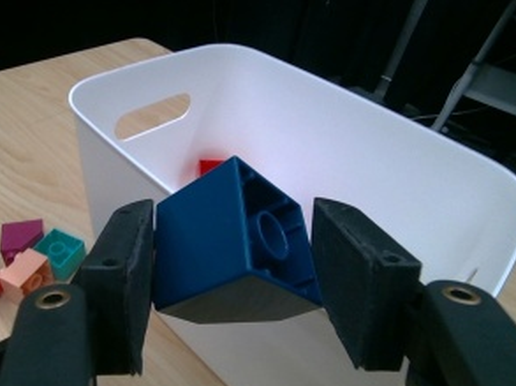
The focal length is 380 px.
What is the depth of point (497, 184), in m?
0.239
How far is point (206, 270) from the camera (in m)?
0.085
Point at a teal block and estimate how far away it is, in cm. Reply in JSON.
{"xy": [64, 249], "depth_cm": 31.1}
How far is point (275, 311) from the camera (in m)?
0.102
